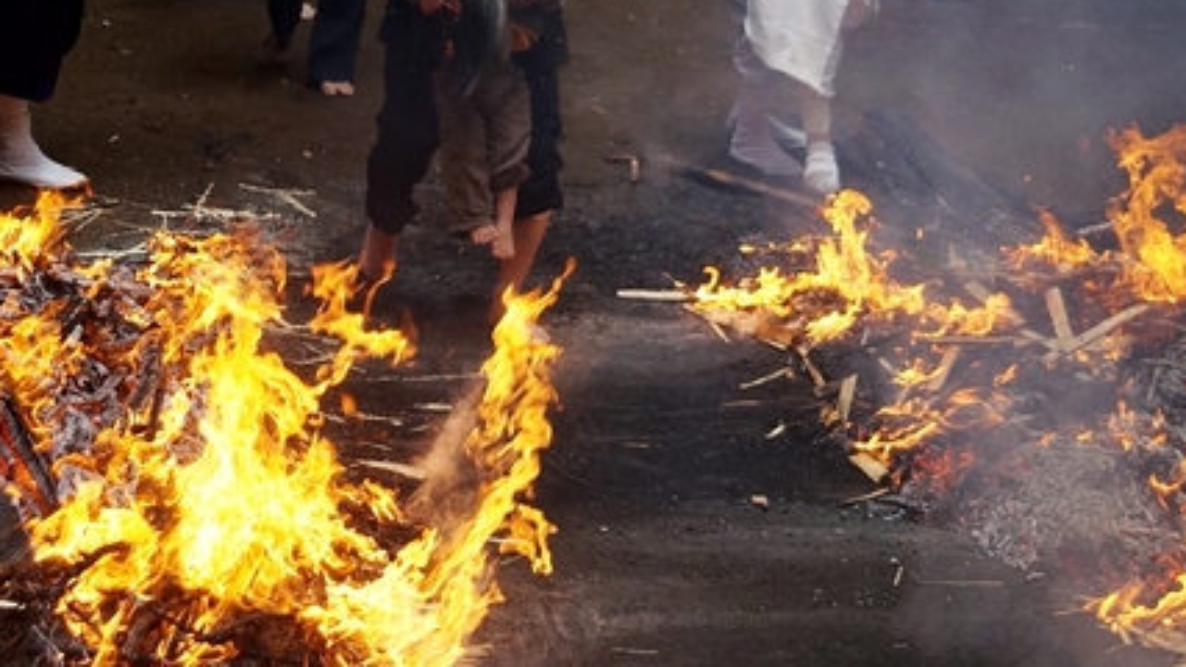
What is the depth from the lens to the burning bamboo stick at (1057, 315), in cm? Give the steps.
Edge pixels: (1050, 286), (1068, 351)
True size across the view ≈ 23.2 cm
Size in the image = sqrt((1068 - 1050)^2 + (351 - 286)^2) = 67 px
Focal length ≈ 1860 px
Depth = focal length * true size / size in the image = 1860 * 23.2 / 67 = 644.1 cm
